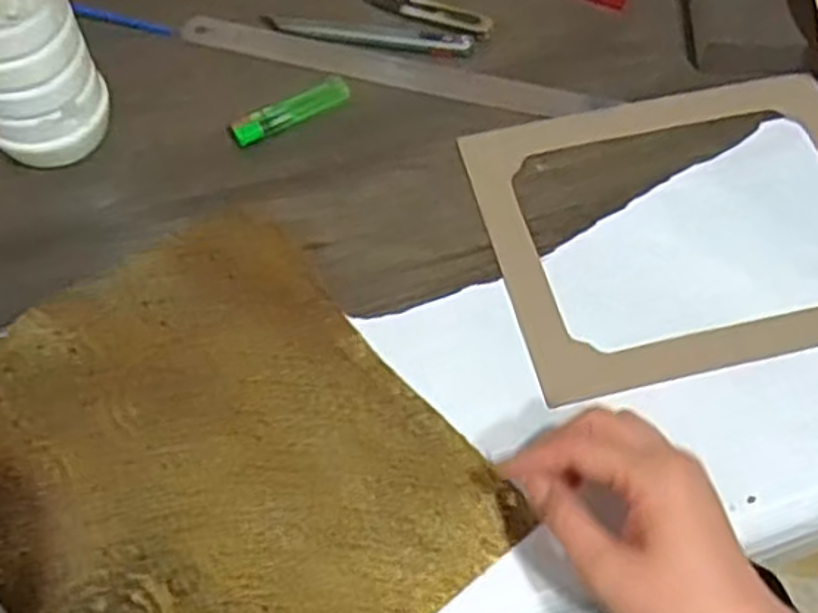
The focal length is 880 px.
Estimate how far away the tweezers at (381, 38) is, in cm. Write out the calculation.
Edges: (269, 28), (475, 44)
Physical size parallel to the image plane: about 14.5 cm
Apparent size = sqrt((475 - 269)^2 + (44 - 28)^2) = 207 px
Depth = focal length * physical size / apparent size = 880 * 14.5 / 207 = 61.6 cm
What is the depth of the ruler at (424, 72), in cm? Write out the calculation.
Edges: (181, 29), (593, 110)
Physical size parallel to the image plane: about 28.9 cm
Apparent size = sqrt((593 - 181)^2 + (110 - 29)^2) = 420 px
Depth = focal length * physical size / apparent size = 880 * 28.9 / 420 = 60.6 cm
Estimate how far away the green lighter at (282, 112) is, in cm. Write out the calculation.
Edges: (231, 138), (348, 85)
Physical size parallel to the image plane: about 8.4 cm
Apparent size = sqrt((348 - 231)^2 + (138 - 85)^2) = 128 px
Depth = focal length * physical size / apparent size = 880 * 8.4 / 128 = 57.8 cm
